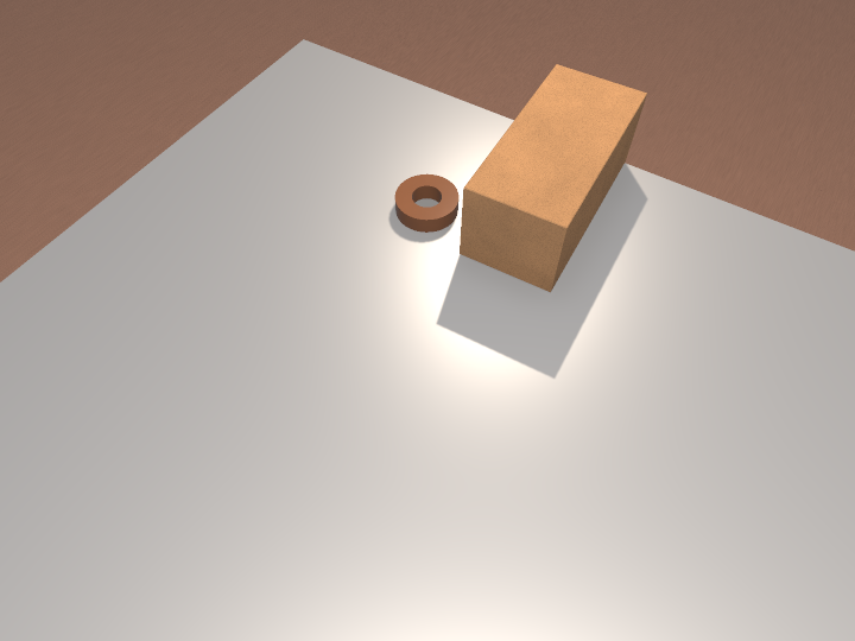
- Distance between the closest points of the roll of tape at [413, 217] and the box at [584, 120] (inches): 1.0
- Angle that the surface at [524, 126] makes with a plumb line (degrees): 90
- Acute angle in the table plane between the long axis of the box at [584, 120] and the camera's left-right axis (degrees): 61
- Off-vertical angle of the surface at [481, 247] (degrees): 0
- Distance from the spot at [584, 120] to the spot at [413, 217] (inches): 7.7
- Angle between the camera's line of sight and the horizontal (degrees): 55
